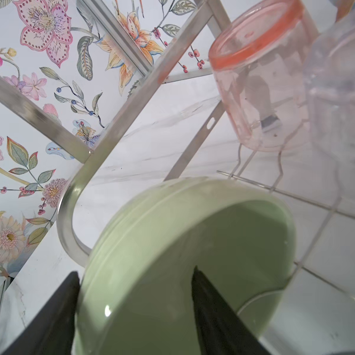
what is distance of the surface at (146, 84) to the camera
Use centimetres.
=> ~15.8 cm.
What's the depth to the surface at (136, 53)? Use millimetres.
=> ~558 mm.
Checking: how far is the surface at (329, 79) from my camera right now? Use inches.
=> ~4.0 in.
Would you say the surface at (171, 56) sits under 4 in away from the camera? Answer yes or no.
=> No.
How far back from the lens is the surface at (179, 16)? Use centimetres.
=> ~40.3 cm.
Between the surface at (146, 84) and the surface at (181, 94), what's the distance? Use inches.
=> ~11.9 in.
